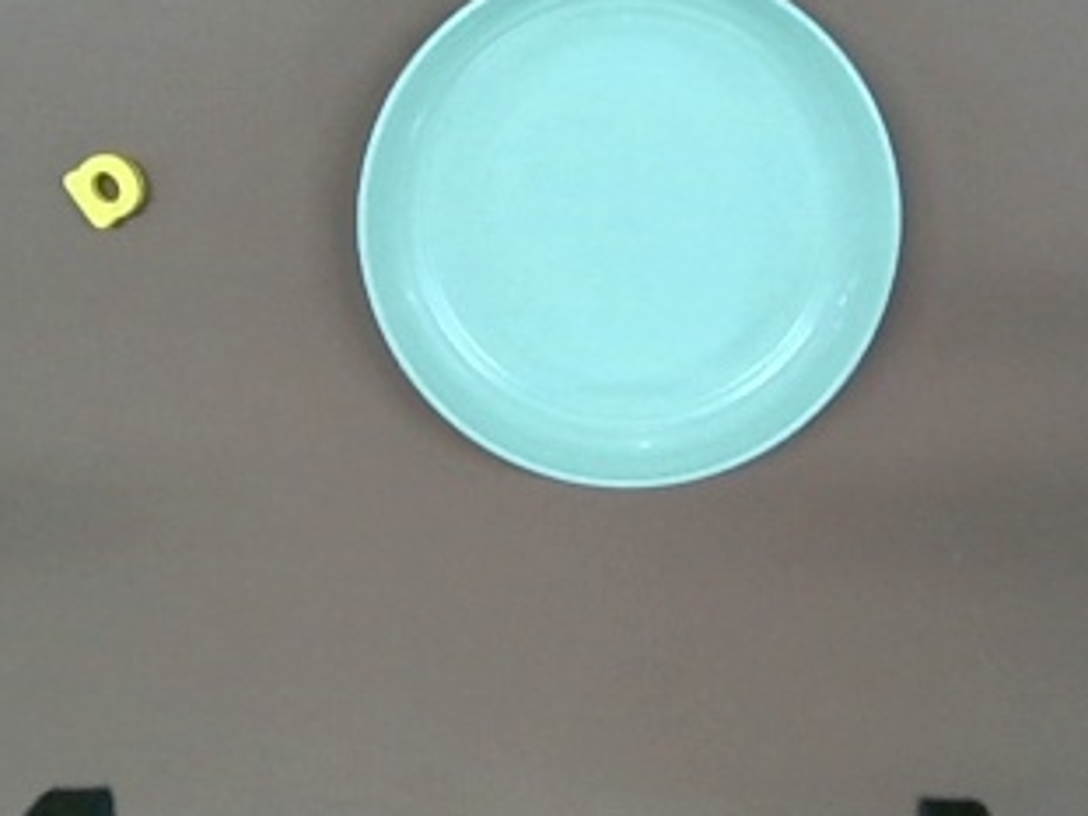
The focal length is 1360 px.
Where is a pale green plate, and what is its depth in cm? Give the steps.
Position in the image: (631, 218)
Opposite edges: (437, 413), (820, 29)
Span in pixels = sqrt((820 - 437)**2 + (413 - 29)**2) = 542 px
Actual span ~ 20.0 cm
Depth = focal length * actual span / span in pixels = 1360 * 20.0 / 542 = 50.2 cm
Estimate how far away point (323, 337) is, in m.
0.531
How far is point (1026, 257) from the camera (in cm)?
52.3
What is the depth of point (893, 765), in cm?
58.0
